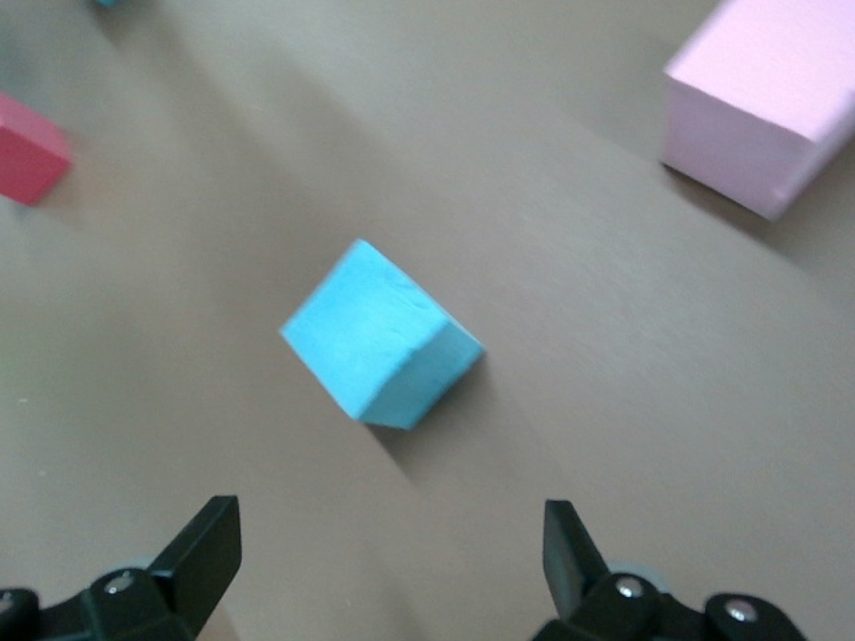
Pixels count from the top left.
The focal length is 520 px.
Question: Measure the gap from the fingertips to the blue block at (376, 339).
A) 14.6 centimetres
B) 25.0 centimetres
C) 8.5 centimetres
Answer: C

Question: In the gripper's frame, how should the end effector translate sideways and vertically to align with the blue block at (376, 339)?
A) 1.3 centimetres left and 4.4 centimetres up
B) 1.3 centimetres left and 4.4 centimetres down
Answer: A

